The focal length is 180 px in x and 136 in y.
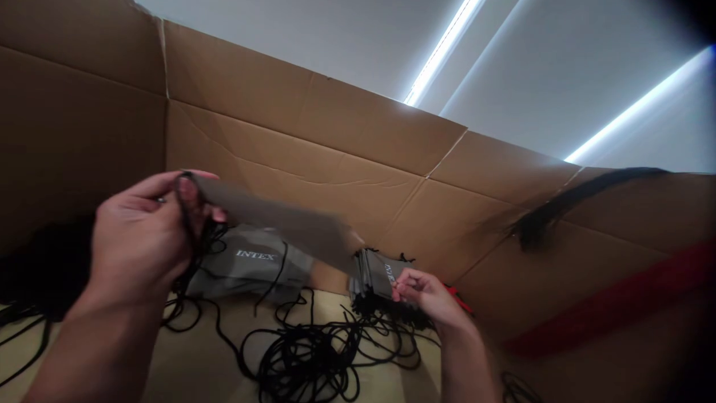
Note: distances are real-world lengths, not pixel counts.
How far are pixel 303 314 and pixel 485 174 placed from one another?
669 mm

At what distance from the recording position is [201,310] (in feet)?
1.01

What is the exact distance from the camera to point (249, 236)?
45.9 centimetres

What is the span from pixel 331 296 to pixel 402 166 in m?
0.51

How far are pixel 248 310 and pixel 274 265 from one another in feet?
0.39

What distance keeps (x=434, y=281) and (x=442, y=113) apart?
23.10 inches

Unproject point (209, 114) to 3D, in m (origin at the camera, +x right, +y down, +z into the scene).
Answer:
(-0.370, -0.289, 0.413)

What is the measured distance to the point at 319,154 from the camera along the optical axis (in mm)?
481

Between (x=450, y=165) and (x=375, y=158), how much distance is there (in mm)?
212

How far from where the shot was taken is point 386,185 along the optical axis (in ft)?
1.82

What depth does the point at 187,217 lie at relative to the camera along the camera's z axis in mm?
141

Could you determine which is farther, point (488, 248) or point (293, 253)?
point (488, 248)

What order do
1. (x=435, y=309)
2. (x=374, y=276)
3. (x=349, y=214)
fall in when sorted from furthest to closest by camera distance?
(x=349, y=214) > (x=374, y=276) > (x=435, y=309)

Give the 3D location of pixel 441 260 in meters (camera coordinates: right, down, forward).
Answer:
(0.299, 0.284, 0.705)

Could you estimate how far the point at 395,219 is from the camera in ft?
2.04

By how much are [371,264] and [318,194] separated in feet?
1.07

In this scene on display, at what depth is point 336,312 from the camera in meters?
0.43

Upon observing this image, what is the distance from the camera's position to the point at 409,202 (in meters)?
0.59

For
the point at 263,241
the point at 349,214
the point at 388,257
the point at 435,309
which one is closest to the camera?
the point at 435,309

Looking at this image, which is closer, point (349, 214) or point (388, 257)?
point (349, 214)

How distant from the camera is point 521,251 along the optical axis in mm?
536

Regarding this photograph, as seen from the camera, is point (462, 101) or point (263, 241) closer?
point (263, 241)

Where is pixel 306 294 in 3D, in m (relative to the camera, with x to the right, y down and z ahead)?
(-0.132, 0.315, 0.445)
